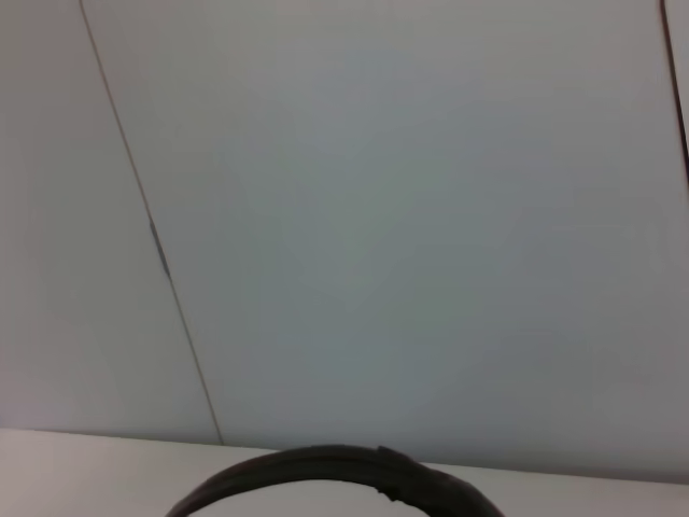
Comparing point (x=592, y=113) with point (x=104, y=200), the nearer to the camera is point (x=592, y=113).
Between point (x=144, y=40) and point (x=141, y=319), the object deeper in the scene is point (x=141, y=319).
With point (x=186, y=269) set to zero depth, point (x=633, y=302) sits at -17.0 centimeters.
